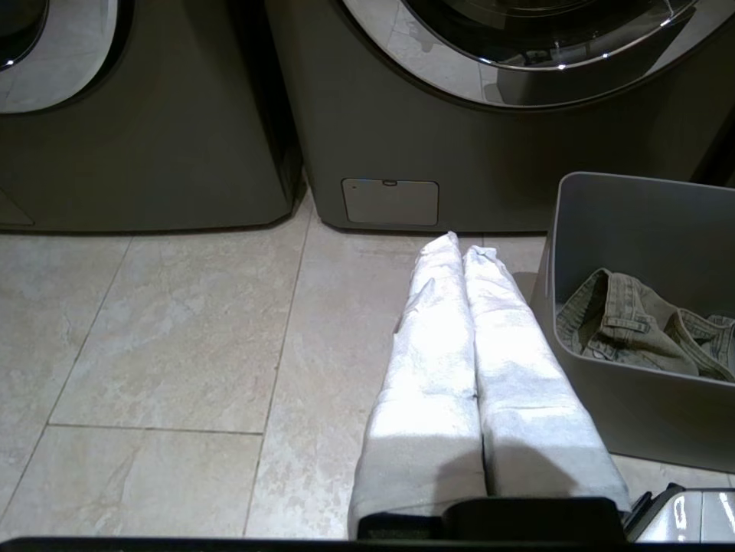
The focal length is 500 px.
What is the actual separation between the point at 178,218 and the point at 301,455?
18.92 inches

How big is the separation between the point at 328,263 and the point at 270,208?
143 mm

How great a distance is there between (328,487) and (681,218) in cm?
59.3

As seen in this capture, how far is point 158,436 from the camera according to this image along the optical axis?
0.756m

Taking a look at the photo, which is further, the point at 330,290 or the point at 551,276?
the point at 330,290

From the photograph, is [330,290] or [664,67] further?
[330,290]

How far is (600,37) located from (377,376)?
1.834 feet

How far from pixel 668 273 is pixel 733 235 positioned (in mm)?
101

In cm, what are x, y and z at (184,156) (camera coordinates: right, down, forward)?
(-28.3, -18.7, 80.5)

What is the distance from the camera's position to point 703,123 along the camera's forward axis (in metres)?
0.685

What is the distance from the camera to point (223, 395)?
783 mm

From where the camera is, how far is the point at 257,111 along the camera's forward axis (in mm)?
761

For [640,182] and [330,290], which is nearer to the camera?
[640,182]

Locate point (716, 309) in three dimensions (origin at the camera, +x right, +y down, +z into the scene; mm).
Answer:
(541, 52, 716)

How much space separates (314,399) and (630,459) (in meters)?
0.468

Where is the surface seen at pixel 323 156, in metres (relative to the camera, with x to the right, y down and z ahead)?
(-0.066, -0.187, 0.784)

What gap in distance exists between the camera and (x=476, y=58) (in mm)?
606

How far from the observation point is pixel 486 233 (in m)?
0.912

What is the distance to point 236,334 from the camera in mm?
841

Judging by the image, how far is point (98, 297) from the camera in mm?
906

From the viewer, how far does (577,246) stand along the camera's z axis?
2.232 ft
